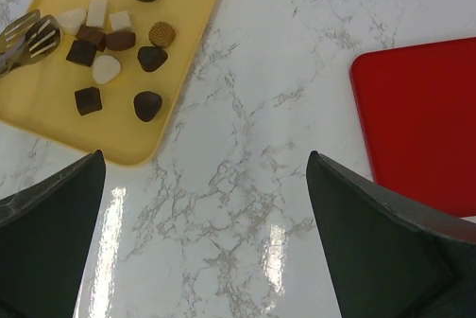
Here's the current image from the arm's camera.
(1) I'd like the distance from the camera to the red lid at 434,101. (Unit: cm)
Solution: approximately 39.5 cm
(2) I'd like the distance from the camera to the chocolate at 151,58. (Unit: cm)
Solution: approximately 42.3 cm
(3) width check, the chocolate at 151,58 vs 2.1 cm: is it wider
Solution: yes
